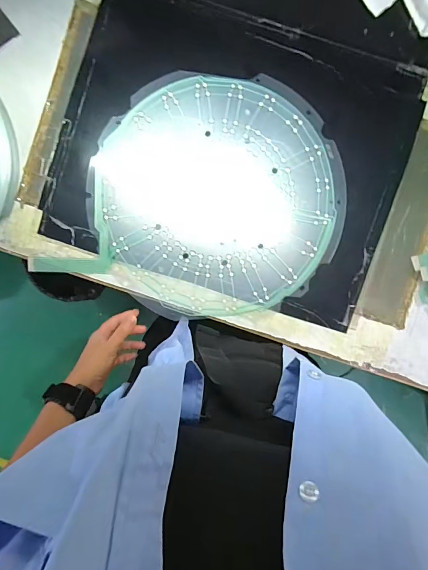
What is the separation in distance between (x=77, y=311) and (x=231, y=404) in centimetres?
144.8

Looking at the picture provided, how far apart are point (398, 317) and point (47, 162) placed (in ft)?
1.87

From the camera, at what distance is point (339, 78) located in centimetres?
50.3

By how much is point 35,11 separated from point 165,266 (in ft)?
1.35

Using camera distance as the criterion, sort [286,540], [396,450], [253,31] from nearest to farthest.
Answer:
1. [286,540]
2. [396,450]
3. [253,31]

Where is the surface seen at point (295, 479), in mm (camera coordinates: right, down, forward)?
(49, 118, 214)

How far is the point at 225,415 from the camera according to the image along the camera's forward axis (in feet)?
1.08

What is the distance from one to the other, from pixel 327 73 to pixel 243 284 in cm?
32.7

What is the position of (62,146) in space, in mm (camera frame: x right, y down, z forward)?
(-221, -202, 514)

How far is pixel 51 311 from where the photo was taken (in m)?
1.57

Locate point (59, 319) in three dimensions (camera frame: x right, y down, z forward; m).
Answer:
(-0.709, 0.158, 1.619)

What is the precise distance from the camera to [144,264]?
52.6 centimetres

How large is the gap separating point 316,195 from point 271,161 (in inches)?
3.27

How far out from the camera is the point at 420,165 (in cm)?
51.9

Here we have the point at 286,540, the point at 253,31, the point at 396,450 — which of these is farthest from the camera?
the point at 253,31

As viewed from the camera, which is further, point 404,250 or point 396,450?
point 404,250

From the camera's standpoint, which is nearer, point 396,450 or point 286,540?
point 286,540

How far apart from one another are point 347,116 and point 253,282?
27.7 centimetres

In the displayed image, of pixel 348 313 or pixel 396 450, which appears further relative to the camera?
pixel 348 313

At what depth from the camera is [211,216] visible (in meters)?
0.52

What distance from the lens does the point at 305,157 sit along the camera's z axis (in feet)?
1.69

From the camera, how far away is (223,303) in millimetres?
527

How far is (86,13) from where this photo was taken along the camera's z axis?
1.662 ft
